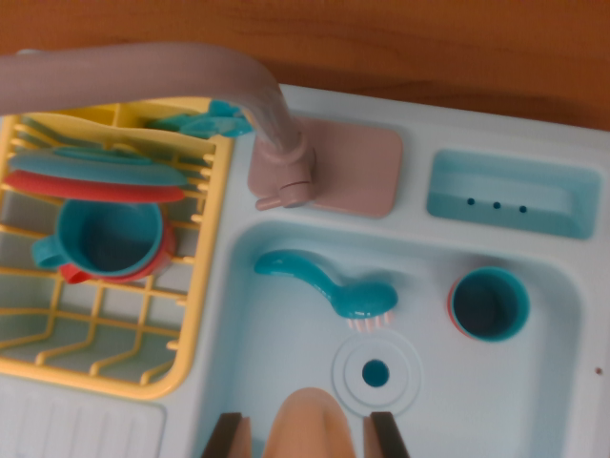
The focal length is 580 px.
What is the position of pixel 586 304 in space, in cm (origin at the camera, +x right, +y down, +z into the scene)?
(15.2, 3.8, 32.1)

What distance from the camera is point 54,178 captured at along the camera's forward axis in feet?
0.976

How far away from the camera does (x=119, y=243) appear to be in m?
0.381

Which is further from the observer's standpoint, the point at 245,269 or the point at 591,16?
the point at 591,16

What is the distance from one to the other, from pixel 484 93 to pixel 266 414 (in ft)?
0.928

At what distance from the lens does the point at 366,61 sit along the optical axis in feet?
1.488

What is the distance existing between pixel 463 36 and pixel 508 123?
0.141 meters

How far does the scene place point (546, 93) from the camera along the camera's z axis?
438mm

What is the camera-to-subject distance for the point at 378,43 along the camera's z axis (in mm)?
454

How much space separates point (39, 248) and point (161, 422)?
0.400 feet

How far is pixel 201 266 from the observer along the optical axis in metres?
0.337

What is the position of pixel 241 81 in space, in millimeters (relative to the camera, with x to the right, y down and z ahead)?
(-23, -54, 205)

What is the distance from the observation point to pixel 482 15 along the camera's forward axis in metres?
0.449

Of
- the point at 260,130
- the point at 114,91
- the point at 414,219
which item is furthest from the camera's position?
the point at 414,219

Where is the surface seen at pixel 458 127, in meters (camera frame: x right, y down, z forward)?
(0.087, -0.063, 0.339)

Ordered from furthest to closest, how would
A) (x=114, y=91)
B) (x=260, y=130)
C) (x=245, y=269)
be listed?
(x=245, y=269)
(x=260, y=130)
(x=114, y=91)

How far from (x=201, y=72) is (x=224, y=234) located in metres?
0.161

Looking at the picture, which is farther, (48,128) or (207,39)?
(207,39)

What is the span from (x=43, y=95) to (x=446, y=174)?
25.9 cm

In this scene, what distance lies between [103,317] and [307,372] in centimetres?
14.6

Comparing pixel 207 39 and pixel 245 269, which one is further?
pixel 207 39

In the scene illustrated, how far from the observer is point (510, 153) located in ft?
1.099

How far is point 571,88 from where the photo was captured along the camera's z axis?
437 millimetres
